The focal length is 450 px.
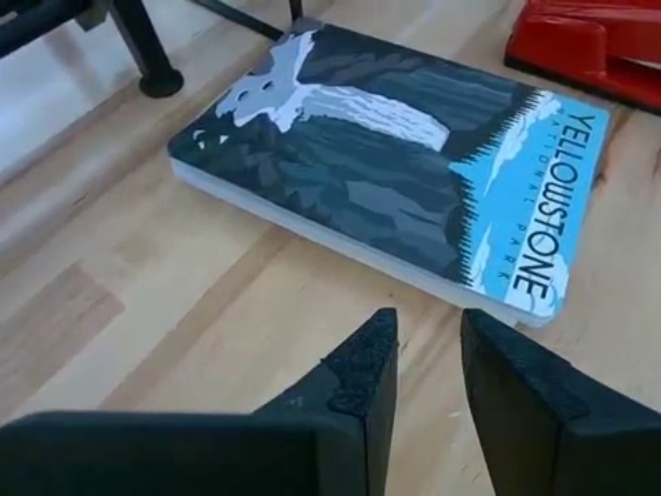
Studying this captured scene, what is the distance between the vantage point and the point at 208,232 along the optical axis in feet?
0.850

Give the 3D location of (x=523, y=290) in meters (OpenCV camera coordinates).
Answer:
(0.089, 0.019, 0.197)

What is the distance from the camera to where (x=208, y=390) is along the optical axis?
214 mm

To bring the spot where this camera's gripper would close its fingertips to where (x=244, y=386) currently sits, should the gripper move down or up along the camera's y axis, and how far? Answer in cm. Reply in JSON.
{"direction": "down", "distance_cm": 4.5}

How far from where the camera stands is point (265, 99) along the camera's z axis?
268mm

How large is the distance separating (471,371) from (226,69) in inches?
12.12

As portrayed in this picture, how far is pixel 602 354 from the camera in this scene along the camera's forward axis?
0.684 feet

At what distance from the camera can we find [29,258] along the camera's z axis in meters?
0.257

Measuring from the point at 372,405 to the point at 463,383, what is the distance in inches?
1.11

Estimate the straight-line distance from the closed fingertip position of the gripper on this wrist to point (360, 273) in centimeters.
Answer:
13.2

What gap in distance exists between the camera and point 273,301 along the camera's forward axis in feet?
0.771

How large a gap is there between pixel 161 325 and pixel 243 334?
0.136 feet

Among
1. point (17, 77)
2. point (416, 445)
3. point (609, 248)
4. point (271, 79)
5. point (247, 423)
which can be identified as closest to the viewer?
point (247, 423)

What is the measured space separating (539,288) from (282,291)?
0.127m

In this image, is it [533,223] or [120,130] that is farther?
[120,130]

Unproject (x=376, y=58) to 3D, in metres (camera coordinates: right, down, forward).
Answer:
(0.030, -0.123, 0.289)

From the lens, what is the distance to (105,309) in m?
0.239

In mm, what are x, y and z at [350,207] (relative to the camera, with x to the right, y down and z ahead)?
(11, -20, 225)

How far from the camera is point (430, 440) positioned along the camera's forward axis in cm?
19.5

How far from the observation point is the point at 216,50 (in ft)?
1.112

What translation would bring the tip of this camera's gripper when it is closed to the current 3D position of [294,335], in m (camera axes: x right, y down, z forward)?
(-0.039, 0.024, 0.117)

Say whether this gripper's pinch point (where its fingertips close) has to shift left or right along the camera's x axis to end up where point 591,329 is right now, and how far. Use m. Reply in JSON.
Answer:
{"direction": "right", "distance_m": 0.112}

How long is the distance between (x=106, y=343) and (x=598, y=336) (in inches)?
9.67

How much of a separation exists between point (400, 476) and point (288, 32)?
0.278 metres

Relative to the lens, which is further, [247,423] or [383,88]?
[383,88]

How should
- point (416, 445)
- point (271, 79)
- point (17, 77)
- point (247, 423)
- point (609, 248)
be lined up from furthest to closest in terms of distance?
point (17, 77) > point (271, 79) > point (609, 248) > point (416, 445) > point (247, 423)

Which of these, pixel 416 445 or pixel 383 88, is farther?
pixel 383 88
